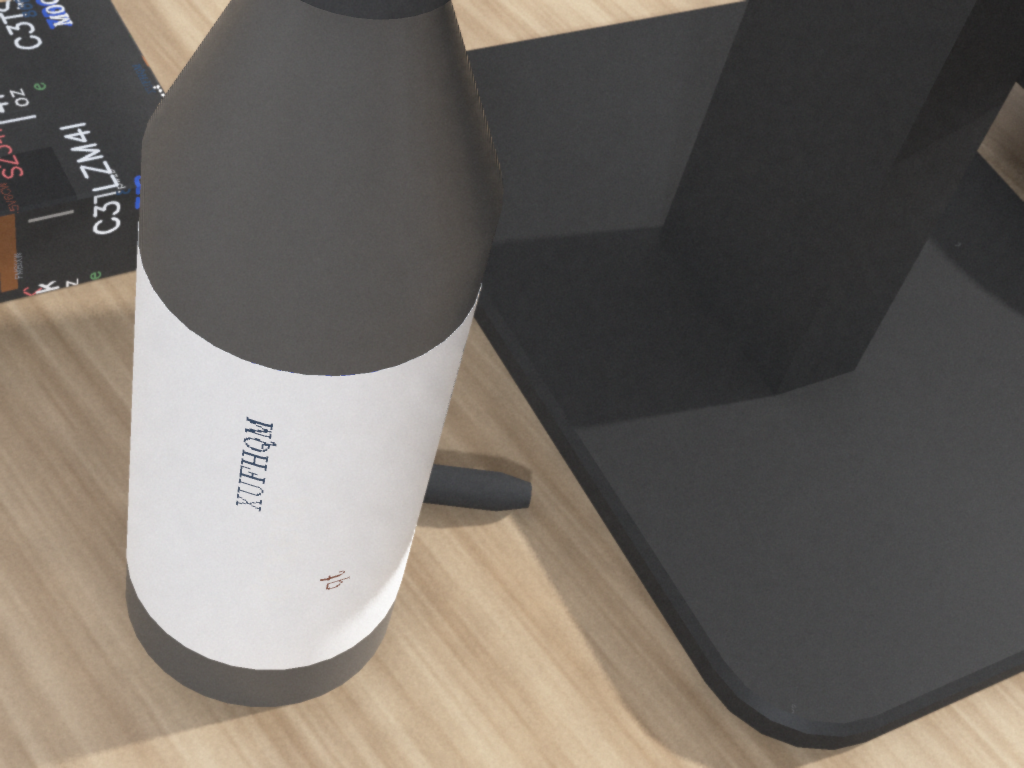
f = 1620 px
Query: If I'm looking through this camera, how far away is the spot at 97,249?
A. 374 millimeters
B. 687 millimeters
Result: A
Query: What is the distance between the camera and the spot at 657,32?
A. 4902 millimeters
B. 2248 millimeters
C. 473 millimeters
D. 1031 millimeters
Result: C
Query: Estimate how far from the lens the spot at 121,97 is.
A. 1821 millimeters
B. 834 millimeters
C. 382 millimeters
Result: C
